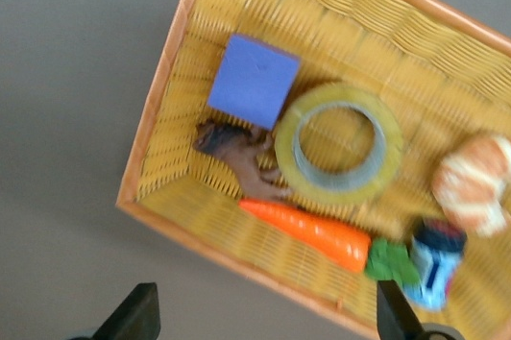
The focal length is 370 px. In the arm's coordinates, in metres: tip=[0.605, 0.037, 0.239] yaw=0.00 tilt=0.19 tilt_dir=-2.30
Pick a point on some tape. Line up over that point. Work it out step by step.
Tape: at (352, 187)
Where the gripper would land: (307, 157)
Gap right in the image ≈ 0.043 m
Gap up in the image ≈ -0.022 m
Image right, in the arm's axes = (cos(yaw), sin(yaw)) = (cos(0.00), sin(0.00)) = (1.000, 0.000)
Image up, in the arm's axes = (-sin(yaw), cos(yaw)) = (0.000, 1.000)
Move = gap right × image right + gap up × image up = 0.043 × (1.000, 0.000) + (-0.022) × (0.000, 1.000) = (0.043, -0.022) m
Target = tip + move = (0.605, 0.037) + (0.043, -0.022) = (0.648, 0.015) m
Distance to move = √(0.043² + (-0.022)²) = 0.048 m
Lined up already (within 0.02 m)? 0.048 ≥ 0.02, so no
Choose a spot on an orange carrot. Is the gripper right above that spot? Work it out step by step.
Orange carrot: at (334, 238)
Where the gripper would land: (307, 157)
Gap right in the image ≈ 0.028 m
Gap up in the image ≈ -0.079 m
Image right, in the arm's axes = (cos(yaw), sin(yaw)) = (cos(0.00), sin(0.00)) = (1.000, 0.000)
Image up, in the arm's axes = (-sin(yaw), cos(yaw)) = (0.000, 1.000)
Move = gap right × image right + gap up × image up = 0.028 × (1.000, 0.000) + (-0.079) × (0.000, 1.000) = (0.028, -0.079) m
Target = tip + move = (0.605, 0.037) + (0.028, -0.079) = (0.633, -0.042) m
Distance to move = √(0.028² + (-0.079)²) = 0.084 m
Lined up (within 0.02 m)? 0.084 ≥ 0.02, so no
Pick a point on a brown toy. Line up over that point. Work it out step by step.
Brown toy: at (230, 144)
Where the gripper would land: (307, 157)
Gap right in the image ≈ -0.072 m
Gap up in the image ≈ 0.016 m
Image right, in the arm's axes = (cos(yaw), sin(yaw)) = (cos(0.00), sin(0.00)) = (1.000, 0.000)
Image up, in the arm's axes = (-sin(yaw), cos(yaw)) = (0.000, 1.000)
Move = gap right × image right + gap up × image up = -0.072 × (1.000, 0.000) + 0.016 × (0.000, 1.000) = (-0.072, 0.016) m
Target = tip + move = (0.605, 0.037) + (-0.072, 0.016) = (0.533, 0.053) m
Distance to move = √((-0.072)² + 0.016²) = 0.074 m
Lined up already (within 0.02 m)? 0.074 ≥ 0.02, so no
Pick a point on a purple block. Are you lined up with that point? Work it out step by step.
Purple block: at (255, 75)
Where the gripper would land: (307, 157)
Gap right in the image ≈ -0.037 m
Gap up in the image ≈ 0.083 m
Image right, in the arm's axes = (cos(yaw), sin(yaw)) = (cos(0.00), sin(0.00)) = (1.000, 0.000)
Image up, in the arm's axes = (-sin(yaw), cos(yaw)) = (0.000, 1.000)
Move = gap right × image right + gap up × image up = -0.037 × (1.000, 0.000) + 0.083 × (0.000, 1.000) = (-0.037, 0.083) m
Target = tip + move = (0.605, 0.037) + (-0.037, 0.083) = (0.568, 0.120) m
Distance to move = √((-0.037)² + 0.083²) = 0.091 m
Lined up (within 0.02 m)? 0.091 ≥ 0.02, so no
